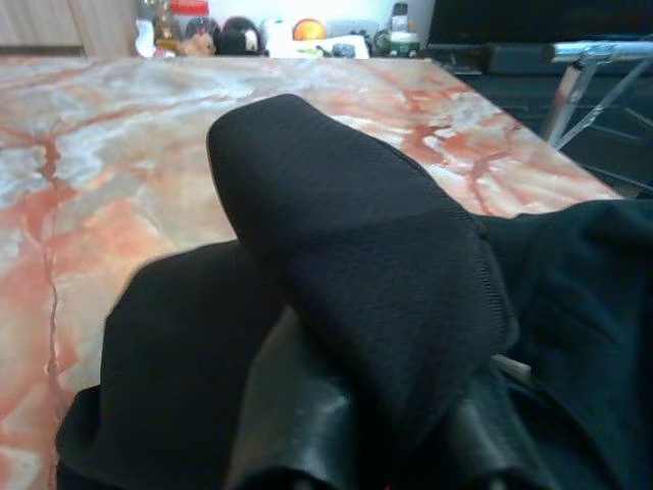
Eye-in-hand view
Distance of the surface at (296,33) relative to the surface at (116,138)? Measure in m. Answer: 1.03 m
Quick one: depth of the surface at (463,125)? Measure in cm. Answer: 43 cm
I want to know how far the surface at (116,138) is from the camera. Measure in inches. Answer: 14 in
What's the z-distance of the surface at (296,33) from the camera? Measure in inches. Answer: 48 in
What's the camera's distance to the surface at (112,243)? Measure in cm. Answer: 24 cm
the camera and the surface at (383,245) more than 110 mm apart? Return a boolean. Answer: false
